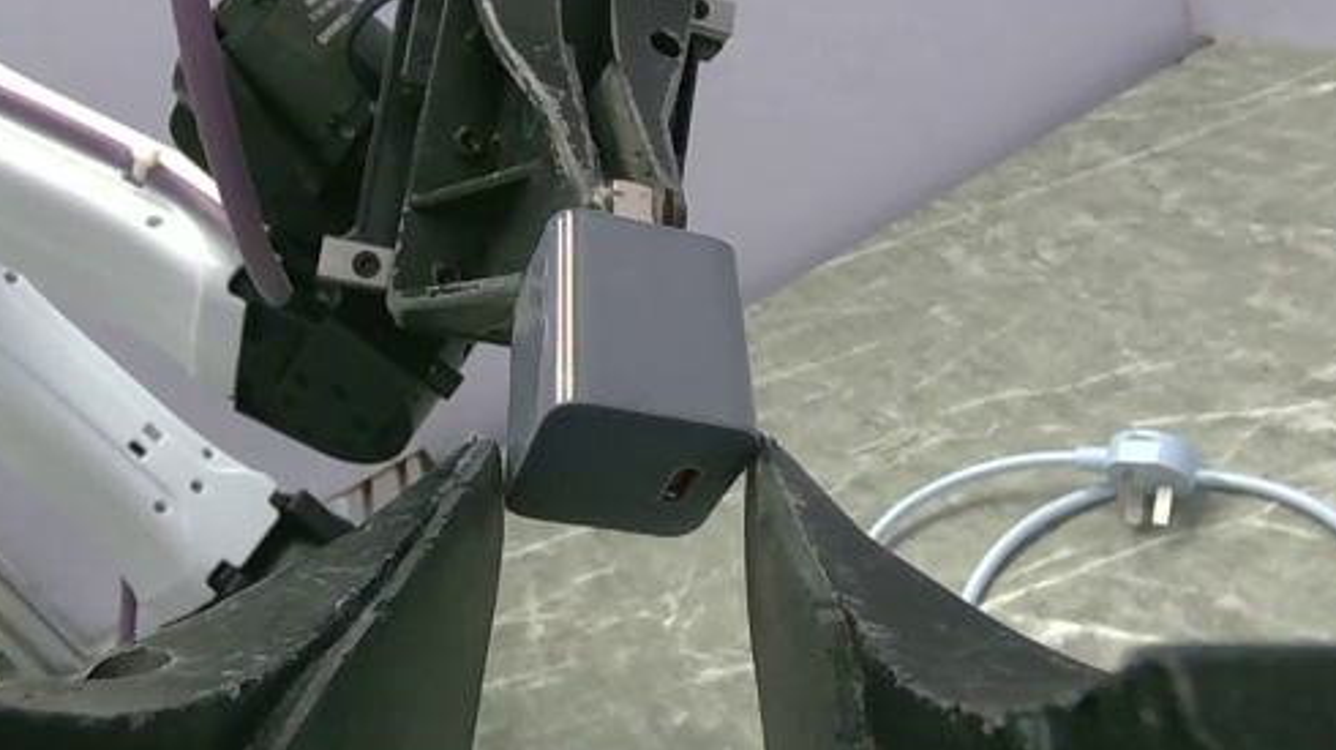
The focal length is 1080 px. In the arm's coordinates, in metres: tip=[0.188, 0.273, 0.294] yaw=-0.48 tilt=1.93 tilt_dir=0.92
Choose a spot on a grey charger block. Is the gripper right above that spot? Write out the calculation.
Grey charger block: at (631, 355)
Where the gripper would land: (617, 468)
Offset right in the image ≈ 0.012 m
Offset up in the image ≈ -0.007 m (as if seen from straight overhead; perspective puts the point's pixel above the landing spot)
Image right, in the arm's axes = (cos(yaw), sin(yaw)) = (cos(-0.48), sin(-0.48)) = (0.887, -0.462)
Image up, in the arm's axes = (-sin(yaw), cos(yaw)) = (0.462, 0.887)
Move = offset right × image right + offset up × image up = 0.012 × (0.887, -0.462) + (-0.007) × (0.462, 0.887) = (0.007, -0.012) m
Target = tip + move = (0.188, 0.273) + (0.007, -0.012) = (0.195, 0.261) m
Length of the move = √(0.007² + (-0.012)²) = 0.014 m
Lined up (within 0.02 m)? 0.014 < 0.02, so yes
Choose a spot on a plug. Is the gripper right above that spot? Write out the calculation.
Plug: at (1154, 465)
Where the gripper would land: (617, 468)
Offset right in the image ≈ 0.124 m
Offset up in the image ≈ 0.255 m
Image right, in the arm's axes = (cos(yaw), sin(yaw)) = (cos(-0.48), sin(-0.48)) = (0.887, -0.462)
Image up, in the arm's axes = (-sin(yaw), cos(yaw)) = (0.462, 0.887)
Move = offset right × image right + offset up × image up = 0.124 × (0.887, -0.462) + 0.255 × (0.462, 0.887) = (0.228, 0.169) m
Target = tip + move = (0.188, 0.273) + (0.228, 0.169) = (0.416, 0.442) m
Length of the move = √(0.228² + 0.169²) = 0.284 m
Lined up (within 0.02 m)? 0.284 ≥ 0.02, so no
